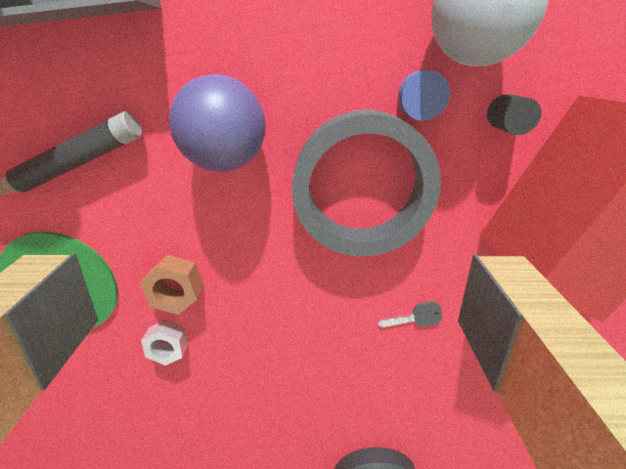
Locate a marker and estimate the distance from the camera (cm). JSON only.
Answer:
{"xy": [71, 153], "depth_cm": 24.9}

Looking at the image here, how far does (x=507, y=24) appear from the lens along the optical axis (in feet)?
0.594

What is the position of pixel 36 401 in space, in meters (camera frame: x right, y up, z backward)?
(-0.274, -0.166, -0.373)

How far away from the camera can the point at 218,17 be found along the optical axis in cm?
23.0

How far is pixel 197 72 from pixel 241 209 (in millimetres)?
97

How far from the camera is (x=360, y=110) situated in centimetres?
24.7

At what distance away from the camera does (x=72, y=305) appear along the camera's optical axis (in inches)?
3.86

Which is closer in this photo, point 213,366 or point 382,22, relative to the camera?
point 382,22

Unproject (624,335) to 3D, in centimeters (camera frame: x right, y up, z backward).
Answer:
(27.2, -8.8, -32.8)

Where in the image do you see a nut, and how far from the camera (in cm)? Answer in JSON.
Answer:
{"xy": [166, 293], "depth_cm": 30.6}

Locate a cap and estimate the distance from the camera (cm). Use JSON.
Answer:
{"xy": [424, 95], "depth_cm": 23.4}

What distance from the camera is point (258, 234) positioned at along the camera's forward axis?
29.2 cm

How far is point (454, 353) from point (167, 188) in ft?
0.921

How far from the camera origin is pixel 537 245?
0.748 feet

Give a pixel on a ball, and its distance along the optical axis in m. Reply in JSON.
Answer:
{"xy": [217, 123], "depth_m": 0.202}

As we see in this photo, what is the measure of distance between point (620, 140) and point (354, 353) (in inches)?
9.70

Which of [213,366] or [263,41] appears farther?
[213,366]

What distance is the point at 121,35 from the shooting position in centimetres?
23.5

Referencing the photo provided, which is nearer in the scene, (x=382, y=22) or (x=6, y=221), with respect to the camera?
(x=382, y=22)

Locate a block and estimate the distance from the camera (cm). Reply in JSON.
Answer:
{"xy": [573, 208], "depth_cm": 21.3}

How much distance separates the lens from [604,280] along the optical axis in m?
0.213

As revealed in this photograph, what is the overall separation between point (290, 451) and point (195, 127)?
1.157 ft
